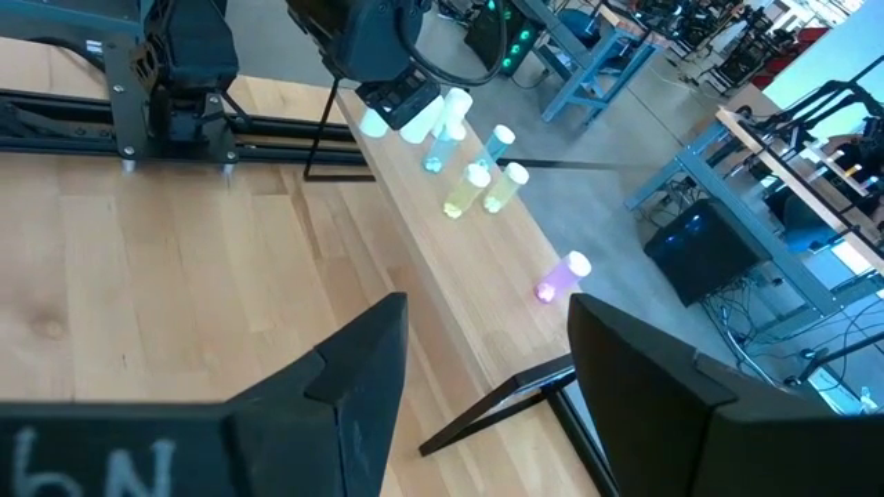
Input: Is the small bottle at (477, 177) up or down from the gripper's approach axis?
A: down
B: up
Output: A
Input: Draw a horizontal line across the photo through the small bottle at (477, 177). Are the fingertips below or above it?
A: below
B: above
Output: A
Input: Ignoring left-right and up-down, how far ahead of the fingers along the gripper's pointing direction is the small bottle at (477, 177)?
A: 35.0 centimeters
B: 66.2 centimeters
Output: A
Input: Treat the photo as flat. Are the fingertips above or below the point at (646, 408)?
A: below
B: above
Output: B
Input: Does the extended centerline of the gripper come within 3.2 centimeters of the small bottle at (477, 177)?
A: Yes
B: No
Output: B
